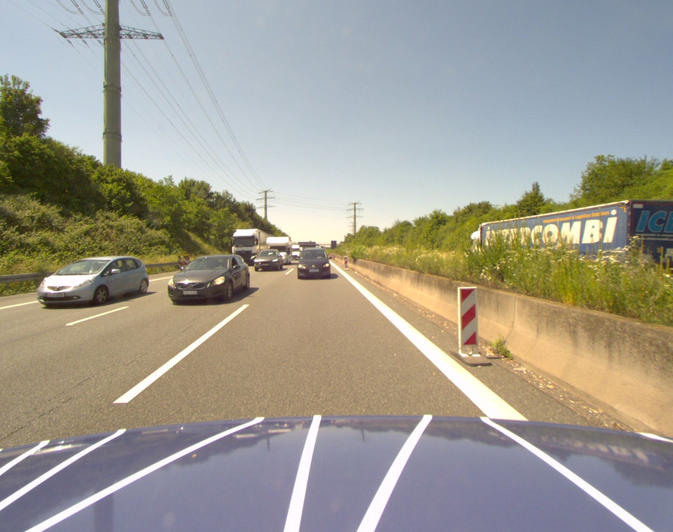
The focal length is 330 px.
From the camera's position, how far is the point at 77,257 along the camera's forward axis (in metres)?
20.3

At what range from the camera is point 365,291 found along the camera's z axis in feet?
40.3

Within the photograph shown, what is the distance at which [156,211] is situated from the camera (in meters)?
38.4

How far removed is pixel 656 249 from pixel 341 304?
47.7 ft

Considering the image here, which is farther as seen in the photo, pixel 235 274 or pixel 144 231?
pixel 144 231

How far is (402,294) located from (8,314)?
453 inches

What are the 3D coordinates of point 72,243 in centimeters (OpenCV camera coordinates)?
(-1858, -154, 2171)

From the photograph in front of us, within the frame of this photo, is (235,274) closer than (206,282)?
No

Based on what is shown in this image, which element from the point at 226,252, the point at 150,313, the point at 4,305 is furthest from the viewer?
the point at 226,252

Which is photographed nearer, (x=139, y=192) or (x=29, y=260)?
(x=29, y=260)

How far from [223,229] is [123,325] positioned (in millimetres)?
56796

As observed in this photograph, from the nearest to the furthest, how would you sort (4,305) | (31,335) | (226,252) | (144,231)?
(31,335), (4,305), (144,231), (226,252)

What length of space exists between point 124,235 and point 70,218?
410 centimetres

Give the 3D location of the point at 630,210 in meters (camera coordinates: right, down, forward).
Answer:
(13.59, -2.62, 15.95)

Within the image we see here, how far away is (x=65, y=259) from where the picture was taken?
65.6 feet

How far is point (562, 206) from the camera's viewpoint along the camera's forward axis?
133ft

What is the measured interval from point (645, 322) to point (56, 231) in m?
30.0

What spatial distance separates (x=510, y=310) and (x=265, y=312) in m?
5.95

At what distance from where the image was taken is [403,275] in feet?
34.5

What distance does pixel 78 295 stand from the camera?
9.08 meters

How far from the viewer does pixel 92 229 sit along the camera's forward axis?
26.0 m

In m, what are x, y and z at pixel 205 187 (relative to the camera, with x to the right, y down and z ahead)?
(-27.26, -16.15, 64.77)

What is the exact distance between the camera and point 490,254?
6423 millimetres
